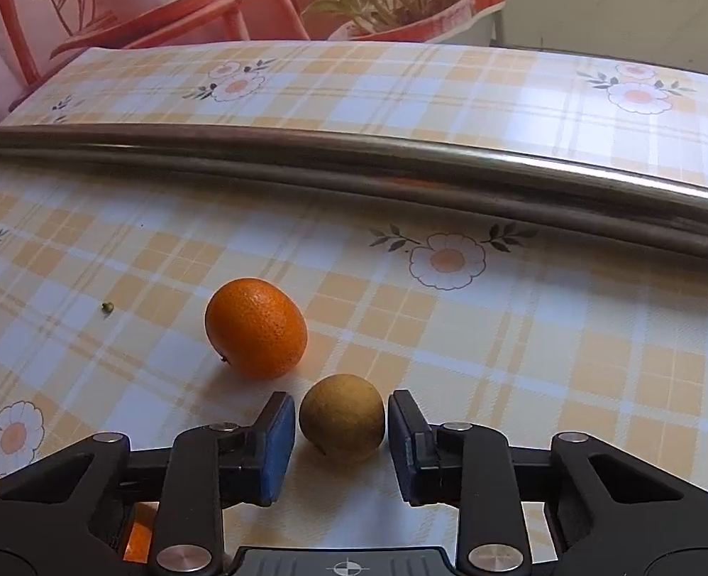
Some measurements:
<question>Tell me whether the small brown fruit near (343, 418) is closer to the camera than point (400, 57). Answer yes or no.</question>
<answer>yes</answer>
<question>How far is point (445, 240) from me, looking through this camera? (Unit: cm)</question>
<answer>22.0 cm</answer>
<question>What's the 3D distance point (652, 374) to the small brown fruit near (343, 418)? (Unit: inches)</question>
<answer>4.2 in</answer>
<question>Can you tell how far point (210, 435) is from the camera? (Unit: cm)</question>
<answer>9.3 cm</answer>
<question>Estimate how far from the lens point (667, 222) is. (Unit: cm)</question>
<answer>17.5 cm</answer>
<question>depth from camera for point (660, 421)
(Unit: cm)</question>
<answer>15.0 cm</answer>
